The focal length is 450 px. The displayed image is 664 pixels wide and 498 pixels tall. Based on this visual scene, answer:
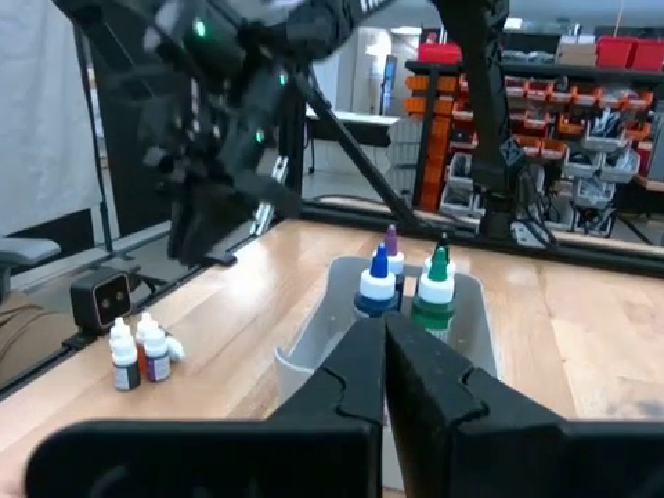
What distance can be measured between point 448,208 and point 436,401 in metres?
2.29

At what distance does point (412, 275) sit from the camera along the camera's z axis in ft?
1.39

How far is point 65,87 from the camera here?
6.996 ft

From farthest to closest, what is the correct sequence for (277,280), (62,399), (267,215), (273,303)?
(267,215)
(277,280)
(273,303)
(62,399)

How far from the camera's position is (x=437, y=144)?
240.5cm

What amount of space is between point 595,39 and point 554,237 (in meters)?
1.63

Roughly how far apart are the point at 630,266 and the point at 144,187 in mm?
2694

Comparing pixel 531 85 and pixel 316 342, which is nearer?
pixel 316 342

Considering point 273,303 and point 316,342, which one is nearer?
point 316,342

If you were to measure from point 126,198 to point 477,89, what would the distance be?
2.51 metres

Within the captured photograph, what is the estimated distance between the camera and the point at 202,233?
40.9 centimetres

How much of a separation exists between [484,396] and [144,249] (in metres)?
2.81

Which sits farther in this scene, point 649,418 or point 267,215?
point 267,215

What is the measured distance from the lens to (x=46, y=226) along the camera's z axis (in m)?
2.17

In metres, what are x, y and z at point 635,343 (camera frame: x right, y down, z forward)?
(0.324, 0.101, 0.469)

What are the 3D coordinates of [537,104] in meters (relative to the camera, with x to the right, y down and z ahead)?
(0.930, -0.655, 2.007)

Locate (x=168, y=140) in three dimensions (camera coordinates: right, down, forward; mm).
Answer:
(-136, -90, 372)

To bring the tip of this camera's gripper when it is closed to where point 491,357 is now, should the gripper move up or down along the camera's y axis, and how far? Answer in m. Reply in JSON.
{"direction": "down", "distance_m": 0.050}

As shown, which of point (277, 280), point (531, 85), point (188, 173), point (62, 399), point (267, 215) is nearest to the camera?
point (62, 399)

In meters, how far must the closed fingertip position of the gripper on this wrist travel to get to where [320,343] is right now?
0.30

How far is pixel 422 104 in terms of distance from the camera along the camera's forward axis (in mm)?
2463

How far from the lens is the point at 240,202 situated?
384mm

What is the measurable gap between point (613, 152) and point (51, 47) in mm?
2572

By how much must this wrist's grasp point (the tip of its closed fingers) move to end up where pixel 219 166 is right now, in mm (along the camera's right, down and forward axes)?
(-106, -87, 265)

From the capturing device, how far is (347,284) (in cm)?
42.9

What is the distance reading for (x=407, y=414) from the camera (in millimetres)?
80

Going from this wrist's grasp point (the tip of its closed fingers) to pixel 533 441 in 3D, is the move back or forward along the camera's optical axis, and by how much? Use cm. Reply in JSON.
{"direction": "back", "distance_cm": 7.0}
